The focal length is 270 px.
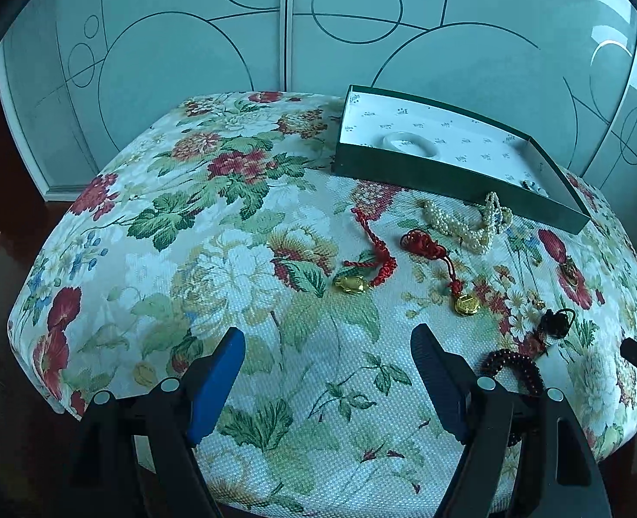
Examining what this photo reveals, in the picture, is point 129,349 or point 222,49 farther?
point 222,49

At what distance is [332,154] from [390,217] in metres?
0.105

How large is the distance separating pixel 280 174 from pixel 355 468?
23.7 cm

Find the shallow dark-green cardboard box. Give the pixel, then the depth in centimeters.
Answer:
(455,180), 21.5 centimeters

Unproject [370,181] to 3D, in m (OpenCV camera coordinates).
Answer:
(0.049, -0.073, 0.238)

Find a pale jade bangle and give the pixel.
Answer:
(407, 141)

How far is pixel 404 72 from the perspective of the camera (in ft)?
1.190

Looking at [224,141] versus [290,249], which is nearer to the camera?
[290,249]

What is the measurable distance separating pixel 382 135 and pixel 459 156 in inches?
4.12

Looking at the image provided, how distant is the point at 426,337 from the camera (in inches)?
3.82

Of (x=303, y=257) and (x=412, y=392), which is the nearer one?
(x=412, y=392)

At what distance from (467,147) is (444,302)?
0.268m

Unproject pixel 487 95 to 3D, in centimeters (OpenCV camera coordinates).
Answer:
(30.8, -30.4, 34.3)

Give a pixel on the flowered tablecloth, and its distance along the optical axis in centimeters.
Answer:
(196, 241), 18.9 centimeters

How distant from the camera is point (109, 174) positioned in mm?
251

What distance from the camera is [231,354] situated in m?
0.098

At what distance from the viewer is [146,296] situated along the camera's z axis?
0.519 ft

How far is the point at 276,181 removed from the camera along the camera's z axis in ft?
0.765

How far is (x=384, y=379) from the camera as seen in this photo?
0.133 metres

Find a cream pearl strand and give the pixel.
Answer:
(478,242)

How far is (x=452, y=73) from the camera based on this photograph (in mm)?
335
